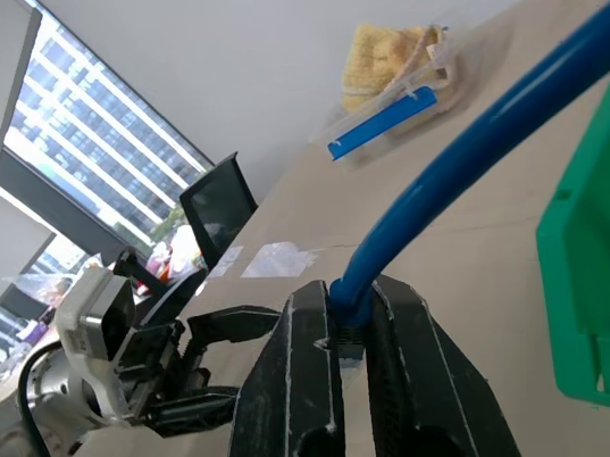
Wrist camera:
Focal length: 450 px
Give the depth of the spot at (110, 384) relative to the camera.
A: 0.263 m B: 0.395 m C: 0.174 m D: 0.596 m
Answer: A: 0.263 m
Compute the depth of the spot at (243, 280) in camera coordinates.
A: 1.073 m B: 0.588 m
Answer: B: 0.588 m
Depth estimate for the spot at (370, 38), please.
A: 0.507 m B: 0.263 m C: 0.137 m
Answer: A: 0.507 m
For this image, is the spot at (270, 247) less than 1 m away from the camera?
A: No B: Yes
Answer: B: Yes
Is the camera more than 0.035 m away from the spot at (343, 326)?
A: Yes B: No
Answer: A: Yes
